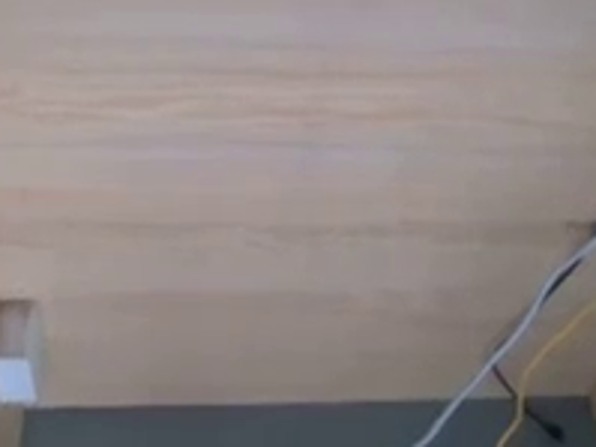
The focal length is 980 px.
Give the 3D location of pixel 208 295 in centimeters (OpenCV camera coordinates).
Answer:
(-9.6, 8.0, 110.5)

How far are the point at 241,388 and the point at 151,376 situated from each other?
0.367ft

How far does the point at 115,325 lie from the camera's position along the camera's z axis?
1.124m

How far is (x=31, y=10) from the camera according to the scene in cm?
84.0

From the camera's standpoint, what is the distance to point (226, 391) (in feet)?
4.033

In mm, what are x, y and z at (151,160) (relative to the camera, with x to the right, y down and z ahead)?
(-137, -58, 964)

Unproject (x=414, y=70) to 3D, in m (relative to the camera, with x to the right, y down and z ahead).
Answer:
(0.108, -0.137, 0.921)

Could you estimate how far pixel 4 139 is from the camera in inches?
36.58

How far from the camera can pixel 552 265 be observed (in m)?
1.117

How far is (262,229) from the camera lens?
1041 mm

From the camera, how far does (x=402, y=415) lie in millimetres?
1247

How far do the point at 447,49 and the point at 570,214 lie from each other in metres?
0.263

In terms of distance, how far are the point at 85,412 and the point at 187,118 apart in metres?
0.454

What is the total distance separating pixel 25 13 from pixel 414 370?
644 millimetres

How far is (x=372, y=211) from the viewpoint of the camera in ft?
3.403

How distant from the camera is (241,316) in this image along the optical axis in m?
1.135

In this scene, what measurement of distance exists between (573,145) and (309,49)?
29.0 cm

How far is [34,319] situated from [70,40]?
35.1 cm
